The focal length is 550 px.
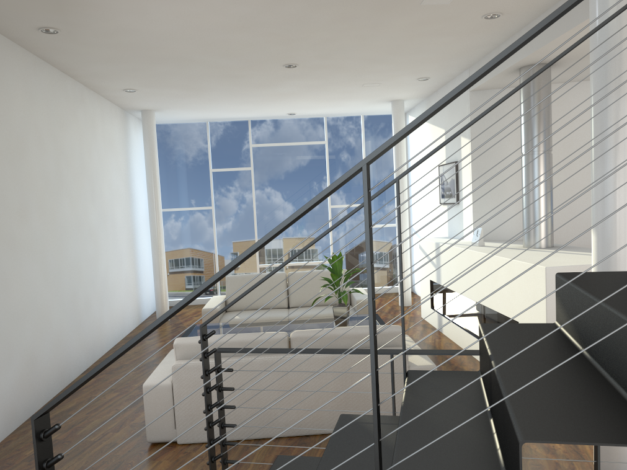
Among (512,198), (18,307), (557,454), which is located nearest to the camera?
(557,454)

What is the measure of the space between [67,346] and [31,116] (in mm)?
1693

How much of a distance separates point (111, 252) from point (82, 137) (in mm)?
1179

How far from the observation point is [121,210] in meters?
5.80

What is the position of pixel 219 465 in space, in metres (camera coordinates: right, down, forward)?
(-0.46, 1.14, 2.68)

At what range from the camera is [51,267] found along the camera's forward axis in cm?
395

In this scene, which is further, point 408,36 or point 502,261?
point 408,36

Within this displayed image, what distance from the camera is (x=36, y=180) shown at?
3.79m

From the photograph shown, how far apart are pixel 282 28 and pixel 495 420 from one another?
9.66 ft

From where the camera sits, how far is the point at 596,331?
1337 mm

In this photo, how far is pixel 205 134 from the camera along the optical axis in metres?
7.28

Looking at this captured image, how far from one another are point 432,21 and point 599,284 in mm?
2586

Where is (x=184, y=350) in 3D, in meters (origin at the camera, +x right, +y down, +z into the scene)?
(-0.70, 0.63, 2.99)

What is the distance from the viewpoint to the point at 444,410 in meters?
1.53

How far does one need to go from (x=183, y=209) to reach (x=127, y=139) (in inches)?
53.8

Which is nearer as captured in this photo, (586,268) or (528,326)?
(528,326)

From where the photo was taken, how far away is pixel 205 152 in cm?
729

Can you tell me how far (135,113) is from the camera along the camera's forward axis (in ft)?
20.8

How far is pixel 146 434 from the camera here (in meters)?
2.94

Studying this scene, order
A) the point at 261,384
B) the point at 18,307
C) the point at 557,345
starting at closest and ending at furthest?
the point at 557,345 → the point at 261,384 → the point at 18,307

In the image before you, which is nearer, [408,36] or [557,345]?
[557,345]

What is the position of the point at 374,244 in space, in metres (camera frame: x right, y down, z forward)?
(0.84, 0.13, 7.50)

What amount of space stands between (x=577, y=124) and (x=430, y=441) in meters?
4.28
